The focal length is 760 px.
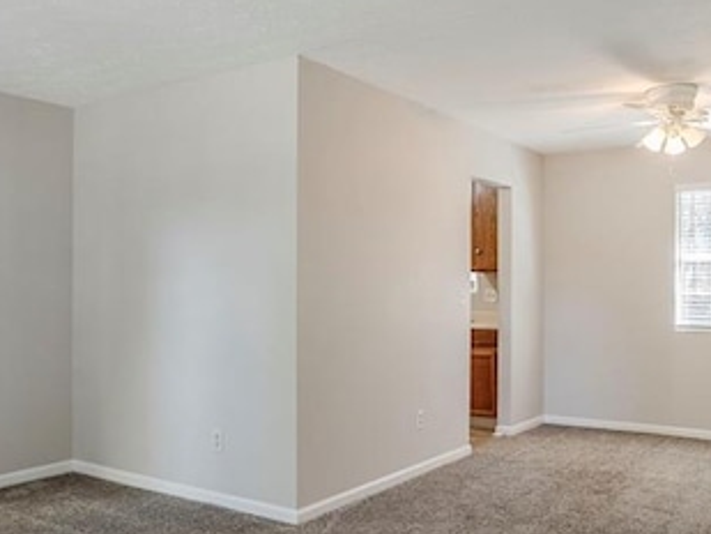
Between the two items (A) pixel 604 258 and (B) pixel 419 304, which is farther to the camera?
(A) pixel 604 258

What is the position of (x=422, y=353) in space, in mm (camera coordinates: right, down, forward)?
(441, 586, 5107)

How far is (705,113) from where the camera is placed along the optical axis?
482 cm

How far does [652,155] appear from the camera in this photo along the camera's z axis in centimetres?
669

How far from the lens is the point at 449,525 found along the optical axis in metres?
3.97

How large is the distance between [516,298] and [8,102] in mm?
4216

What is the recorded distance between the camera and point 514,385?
21.5 ft

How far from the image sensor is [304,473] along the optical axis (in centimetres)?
405

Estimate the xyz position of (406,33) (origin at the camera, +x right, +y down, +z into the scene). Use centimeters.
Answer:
(24, -111, 374)

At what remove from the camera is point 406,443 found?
4913 millimetres

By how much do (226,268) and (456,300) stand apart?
1924 mm

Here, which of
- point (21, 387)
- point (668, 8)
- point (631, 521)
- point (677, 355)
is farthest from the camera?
point (677, 355)

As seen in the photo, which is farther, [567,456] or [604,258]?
[604,258]

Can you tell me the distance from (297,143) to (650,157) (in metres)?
3.84

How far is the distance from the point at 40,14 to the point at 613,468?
14.7ft

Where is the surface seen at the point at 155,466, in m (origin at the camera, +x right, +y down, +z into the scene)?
(-1.25, 1.25, 4.64)

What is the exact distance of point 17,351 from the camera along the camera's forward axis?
190 inches

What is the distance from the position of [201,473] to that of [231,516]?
424 millimetres

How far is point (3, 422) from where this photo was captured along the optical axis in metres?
4.74

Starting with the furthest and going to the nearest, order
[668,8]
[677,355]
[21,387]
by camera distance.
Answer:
1. [677,355]
2. [21,387]
3. [668,8]

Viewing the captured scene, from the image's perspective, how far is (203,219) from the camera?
4460 millimetres

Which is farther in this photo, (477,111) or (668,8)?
(477,111)

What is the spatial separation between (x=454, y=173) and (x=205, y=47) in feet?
7.39
